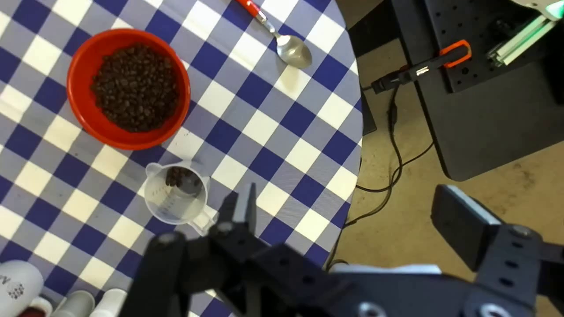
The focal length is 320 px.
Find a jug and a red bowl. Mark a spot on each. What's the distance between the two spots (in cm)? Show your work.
Jug: pixel (169, 204), depth: about 49.7 cm
Red bowl: pixel (82, 90), depth: about 44.5 cm
Gap across the image: about 19.4 cm
Depth gap = 49.7 - 44.5 = 5.2 cm
Distance = sqrt(gap across the image^2 + depth gap^2) = sqrt(19.4^2 + 5.2^2) = 20.1 cm
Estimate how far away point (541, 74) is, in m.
0.50
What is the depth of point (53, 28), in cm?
47.3
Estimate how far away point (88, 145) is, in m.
0.50
